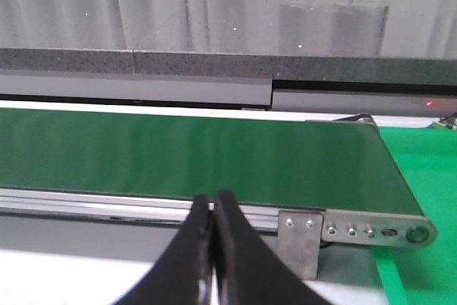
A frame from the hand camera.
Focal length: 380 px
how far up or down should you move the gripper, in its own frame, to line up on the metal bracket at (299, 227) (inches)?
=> Down 4.5 in
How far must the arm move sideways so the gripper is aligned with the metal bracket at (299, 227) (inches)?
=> Right 2.6 in
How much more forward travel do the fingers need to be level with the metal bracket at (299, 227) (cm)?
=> 15.2 cm
